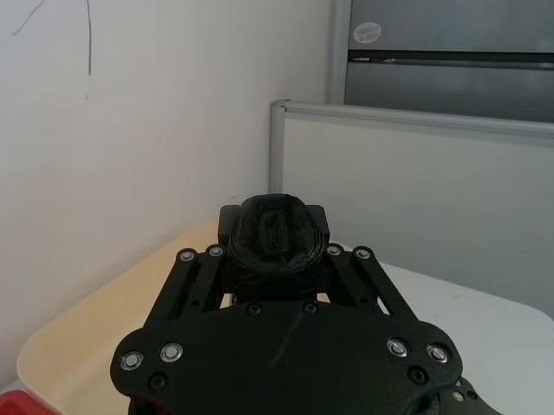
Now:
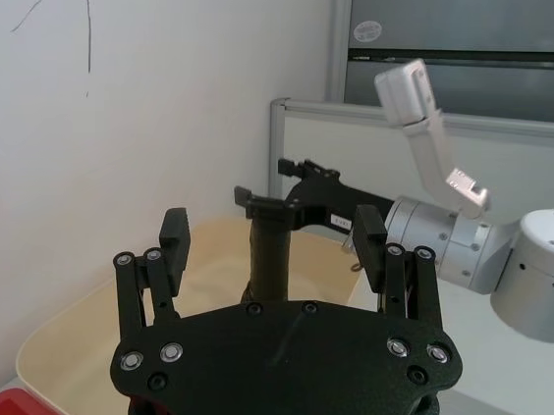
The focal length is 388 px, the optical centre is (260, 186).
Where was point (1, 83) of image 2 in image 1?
[1, 86]
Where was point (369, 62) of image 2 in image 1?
[369, 63]
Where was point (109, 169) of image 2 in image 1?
[109, 171]
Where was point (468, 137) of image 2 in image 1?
[467, 138]
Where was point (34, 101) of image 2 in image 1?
[35, 104]
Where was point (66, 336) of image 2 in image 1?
[66, 337]
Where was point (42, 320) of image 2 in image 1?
[43, 322]
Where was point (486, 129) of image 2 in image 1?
[486, 131]
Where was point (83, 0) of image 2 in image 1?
[83, 3]
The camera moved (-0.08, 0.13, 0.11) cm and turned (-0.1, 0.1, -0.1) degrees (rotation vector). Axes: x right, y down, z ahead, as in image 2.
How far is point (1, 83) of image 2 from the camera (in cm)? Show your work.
Match in image 1: (1, 86)
Lens distortion: small
With the camera's turn undone = (1, 86) rotated by (0.1, -0.1, 0.1) degrees = (0, 85)
Disparity in y = 85 - 83 = 2 px, too small to triangulate
Depth ~ 32.7 cm
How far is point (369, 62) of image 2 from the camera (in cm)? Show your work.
Match in image 1: (369, 63)
Lens distortion: small
With the camera's turn undone = (369, 63) rotated by (0.1, -0.1, 0.1) degrees = (369, 63)
Disparity in y = 63 - 62 = 1 px, too small to triangulate
Depth ~ 92.2 cm
